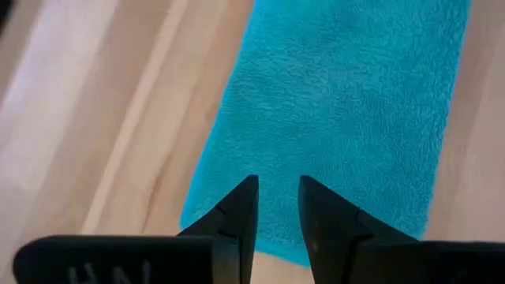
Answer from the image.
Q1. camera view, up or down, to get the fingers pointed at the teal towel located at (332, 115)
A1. As shown by the wrist cam, the gripper reaches the teal towel located at (332, 115) in aim by moving up.

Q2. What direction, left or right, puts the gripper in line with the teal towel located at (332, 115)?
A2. With respect to the fingers, the teal towel located at (332, 115) is located on the right.

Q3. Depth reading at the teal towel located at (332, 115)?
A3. The depth of the teal towel located at (332, 115) is 17.0 centimeters.

